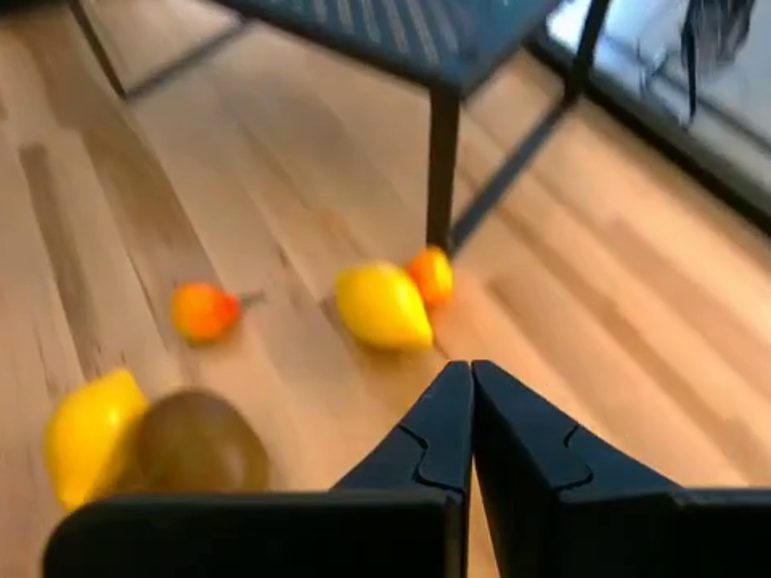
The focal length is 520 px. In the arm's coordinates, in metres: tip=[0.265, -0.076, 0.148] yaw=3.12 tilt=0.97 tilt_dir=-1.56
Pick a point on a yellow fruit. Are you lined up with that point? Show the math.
Yellow fruit: at (383, 305)
Where the gripper would land if lowered straight down: (467, 531)
Offset right in the picture: about -0.041 m
Offset up in the picture: about 0.103 m
Picture right, in the arm's axes = (cos(yaw), sin(yaw)) = (cos(3.12), sin(3.12)) = (-1.000, 0.022)
Picture up, in the arm's axes = (-sin(yaw), cos(yaw)) = (-0.022, -1.000)
Move = offset right * picture right + offset up * picture up = -0.041 * (-1.000, 0.022) + 0.103 * (-0.022, -1.000) = (0.039, -0.104) m
Target = tip + move = (0.265, -0.076) + (0.039, -0.104) = (0.304, -0.180) m
Distance to move = sqrt(0.039^2 + (-0.104)^2) = 0.111 m
Lined up (within 0.02 m)? 0.111 >= 0.02, so no
